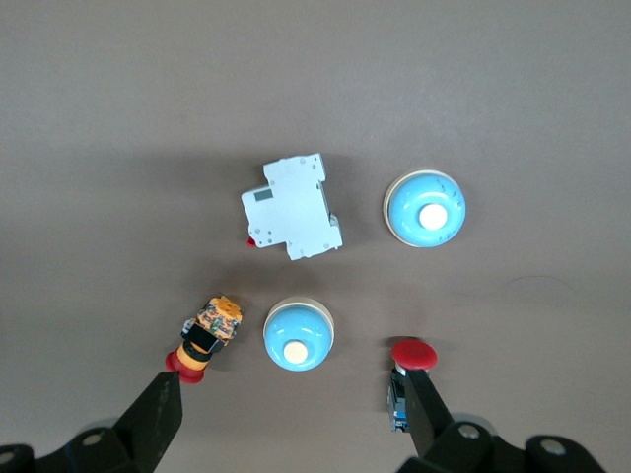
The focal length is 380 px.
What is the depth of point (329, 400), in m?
0.372
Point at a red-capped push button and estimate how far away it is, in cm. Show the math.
Location: (412, 354)
Opposite edges: (391, 353), (436, 355)
Apparent span = sqrt((436 - 391)**2 + (355 - 353)**2) = 45 px
True span ~ 3.7 cm
Distance = focal length * true span / apparent span = 380 * 3.7 / 45 = 31.2 cm
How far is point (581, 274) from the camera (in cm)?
33.0
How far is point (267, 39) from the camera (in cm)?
29.3
